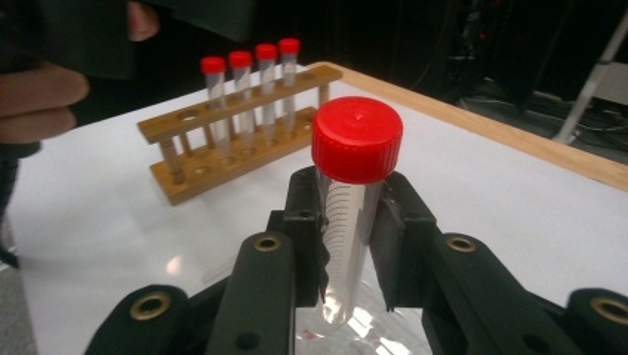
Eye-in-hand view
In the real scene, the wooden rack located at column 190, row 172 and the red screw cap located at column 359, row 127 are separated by 13.3 in, point to point.
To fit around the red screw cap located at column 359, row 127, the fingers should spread 0.7 in.
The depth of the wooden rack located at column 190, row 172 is 14.3 in.
